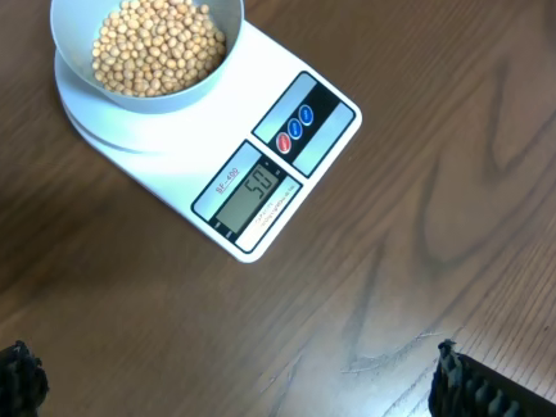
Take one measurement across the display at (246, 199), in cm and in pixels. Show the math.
Physical span: about 5.2 cm
Opposite edges: (226, 225), (269, 171)
Span in the image = sqrt((269 - 226)^2 + (225 - 171)^2) = 69 px
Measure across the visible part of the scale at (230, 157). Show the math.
Physical span: about 15.2 cm
Opposite edges: (138, 181), (256, 29)
Span in the image = sqrt((256 - 138)^2 + (181 - 29)^2) = 192 px
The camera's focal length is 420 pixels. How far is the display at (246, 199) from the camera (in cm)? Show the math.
Distance from the camera = focal length * physical span / span in the image = 420 * 5.2 / 69 = 31.7 cm
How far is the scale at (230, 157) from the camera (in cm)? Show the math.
Distance from the camera = focal length * physical span / span in the image = 420 * 15.2 / 192 = 33.2 cm
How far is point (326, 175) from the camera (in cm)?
32.9
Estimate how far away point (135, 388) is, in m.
0.294
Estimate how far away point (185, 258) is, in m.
0.313
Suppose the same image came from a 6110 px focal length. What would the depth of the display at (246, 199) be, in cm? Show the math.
Distance from the camera = focal length * physical span / span in the image = 6110 * 5.2 / 69 = 460.5 cm
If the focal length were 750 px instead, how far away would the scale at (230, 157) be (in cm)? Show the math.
Distance from the camera = focal length * physical span / span in the image = 750 * 15.2 / 192 = 59.4 cm
